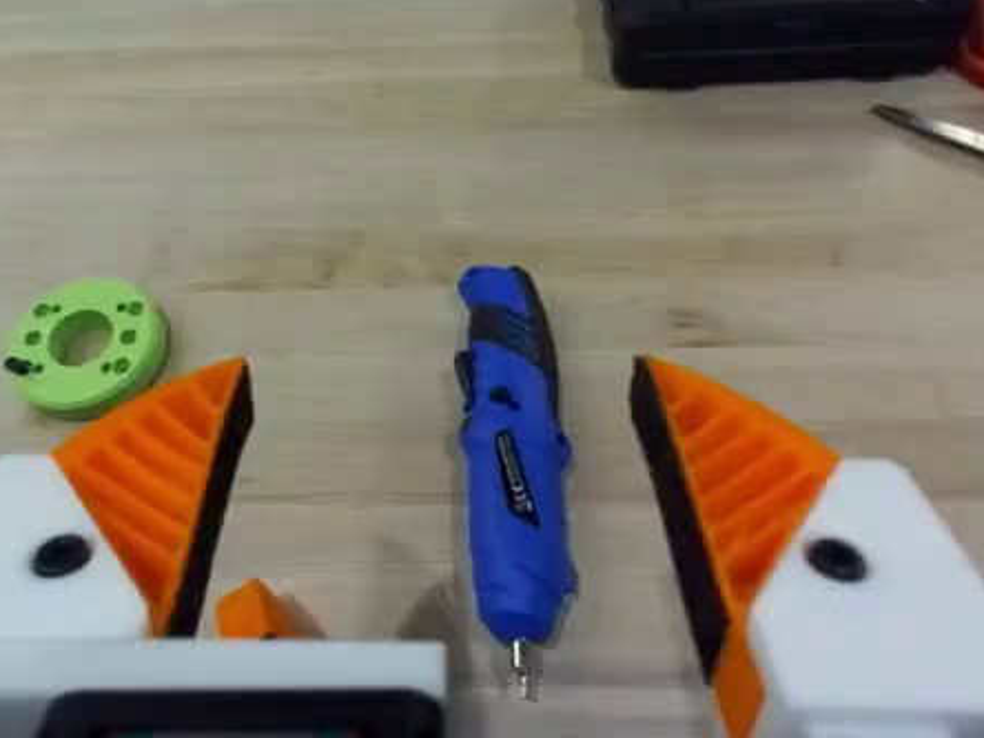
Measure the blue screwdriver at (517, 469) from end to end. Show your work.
Physical span ≈ 21.6 cm
Edge pixels: (501, 269), (536, 686)
Span in the image = √((536 − 501)² + (686 − 269)²) = 418 px
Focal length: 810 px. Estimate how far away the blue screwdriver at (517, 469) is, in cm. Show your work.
Distance = focal length × physical span ÷ span in the image = 810 × 21.6 ÷ 418 = 41.9 cm
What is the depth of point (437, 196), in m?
0.54
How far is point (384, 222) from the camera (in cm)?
52.6
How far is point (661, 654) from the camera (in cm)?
38.6
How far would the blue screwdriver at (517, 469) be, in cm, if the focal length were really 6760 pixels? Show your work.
Distance = focal length × physical span ÷ span in the image = 6760 × 21.6 ÷ 418 = 349.3 cm
